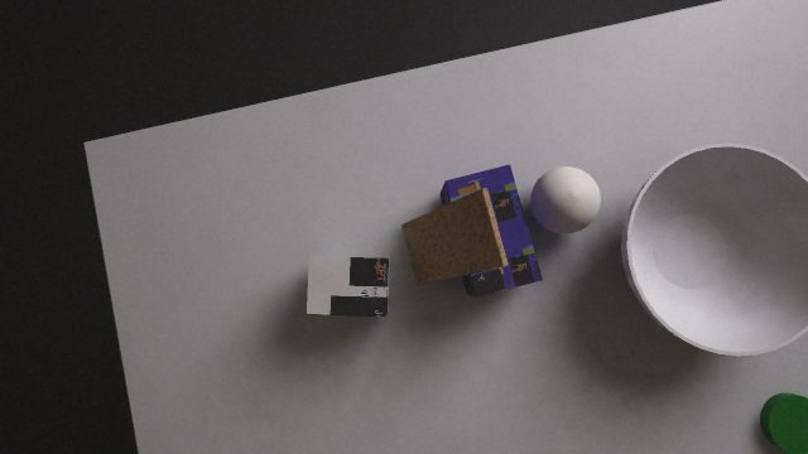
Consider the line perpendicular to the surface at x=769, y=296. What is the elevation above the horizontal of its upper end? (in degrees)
Around 35 deg
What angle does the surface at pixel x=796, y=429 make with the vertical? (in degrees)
Around 90 deg
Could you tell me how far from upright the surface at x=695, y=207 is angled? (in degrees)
Around 74 deg
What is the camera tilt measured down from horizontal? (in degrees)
Around 84 deg
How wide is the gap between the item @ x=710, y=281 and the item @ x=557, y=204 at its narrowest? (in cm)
Around 2.3 centimeters
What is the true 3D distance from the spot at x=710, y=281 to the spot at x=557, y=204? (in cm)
Around 17.8 centimeters
